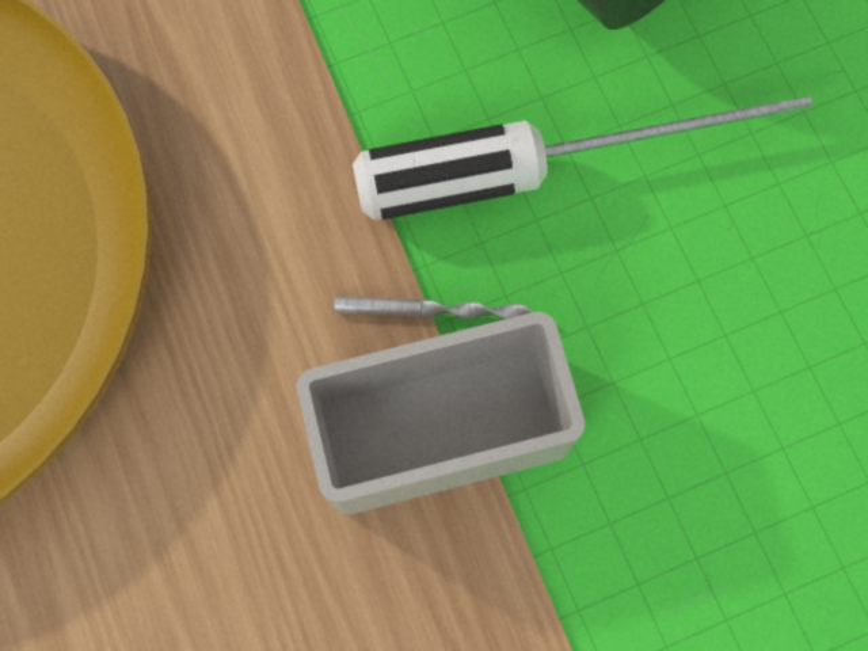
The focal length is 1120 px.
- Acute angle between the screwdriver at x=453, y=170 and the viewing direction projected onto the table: 81 deg
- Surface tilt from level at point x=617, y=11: 90 deg
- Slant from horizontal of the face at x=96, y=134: 31 deg
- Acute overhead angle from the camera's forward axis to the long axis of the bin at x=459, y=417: 78 deg
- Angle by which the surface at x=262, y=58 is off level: 0 deg
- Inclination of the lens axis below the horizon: 75 deg
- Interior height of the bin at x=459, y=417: 1 inch
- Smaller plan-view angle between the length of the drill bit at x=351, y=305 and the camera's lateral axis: 3 deg
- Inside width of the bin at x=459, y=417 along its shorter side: 1 inch
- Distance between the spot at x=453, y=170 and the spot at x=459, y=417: 3 inches
